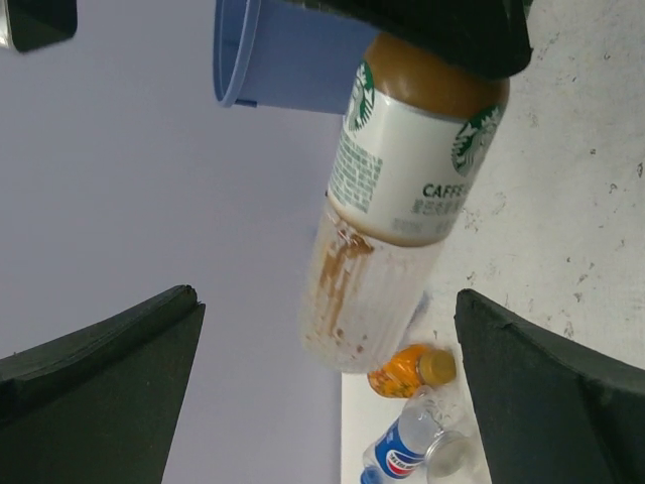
Need the closer of point column 541, row 99 and point column 68, row 195 to the camera.

point column 541, row 99

Need the closer of point column 620, row 315 and point column 127, row 68 to the camera.

point column 620, row 315

Need the closer of point column 245, row 415 and point column 443, row 66 to the camera.

point column 443, row 66

Can you tell how far point column 299, row 290 is from the camera (metres)? Digits only.

0.789

